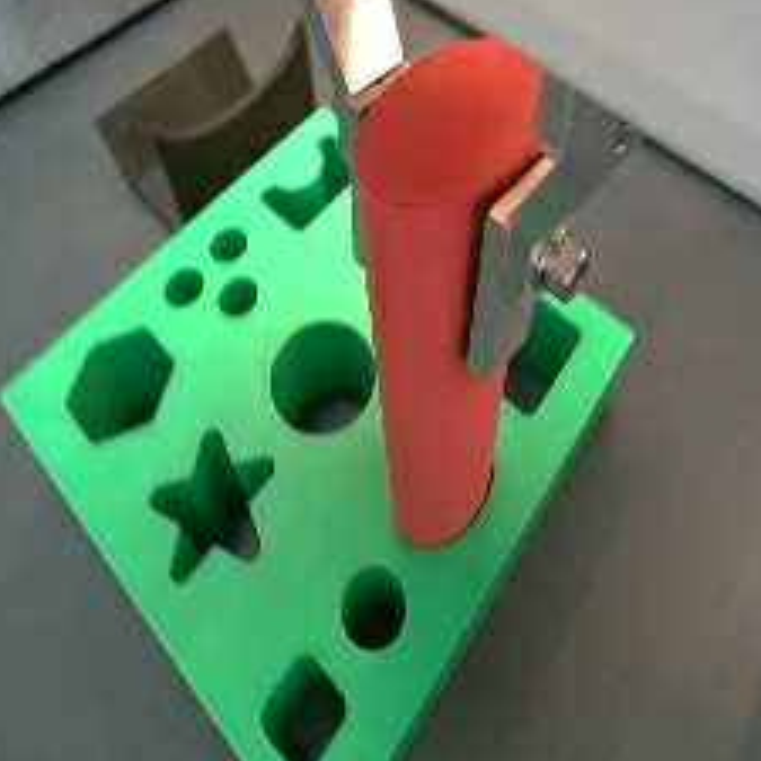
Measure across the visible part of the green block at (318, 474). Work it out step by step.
Actual size ≈ 23.3 cm
Endpoints: (89, 312), (492, 598)
Apparent size = √((492 − 89)² + (598 − 312)²) = 494 px
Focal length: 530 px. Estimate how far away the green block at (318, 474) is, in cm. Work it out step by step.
Distance from the camera = focal length × actual size ÷ apparent size = 530 × 23.3 ÷ 494 = 25.0 cm
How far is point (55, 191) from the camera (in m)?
0.397
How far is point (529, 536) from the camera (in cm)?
26.4
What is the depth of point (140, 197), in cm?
39.3
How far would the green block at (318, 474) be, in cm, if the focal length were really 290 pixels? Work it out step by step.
Distance from the camera = focal length × actual size ÷ apparent size = 290 × 23.3 ÷ 494 = 13.7 cm
